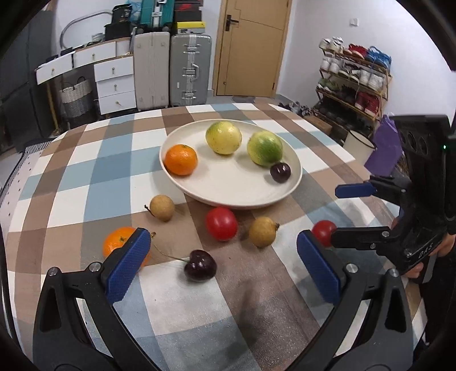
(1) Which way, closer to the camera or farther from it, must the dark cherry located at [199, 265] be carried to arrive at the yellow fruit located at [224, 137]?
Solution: farther
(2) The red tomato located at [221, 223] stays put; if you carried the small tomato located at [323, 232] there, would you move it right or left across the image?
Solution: left
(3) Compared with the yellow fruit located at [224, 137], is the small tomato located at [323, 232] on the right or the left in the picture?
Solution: right
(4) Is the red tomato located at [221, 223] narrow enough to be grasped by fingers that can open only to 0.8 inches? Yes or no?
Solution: No.
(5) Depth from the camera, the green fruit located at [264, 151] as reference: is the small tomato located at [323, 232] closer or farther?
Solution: closer
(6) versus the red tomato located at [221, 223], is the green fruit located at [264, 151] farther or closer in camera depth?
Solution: farther
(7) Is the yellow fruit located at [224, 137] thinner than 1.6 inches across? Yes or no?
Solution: No.
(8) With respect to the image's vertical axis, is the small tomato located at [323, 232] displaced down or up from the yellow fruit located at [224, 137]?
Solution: down
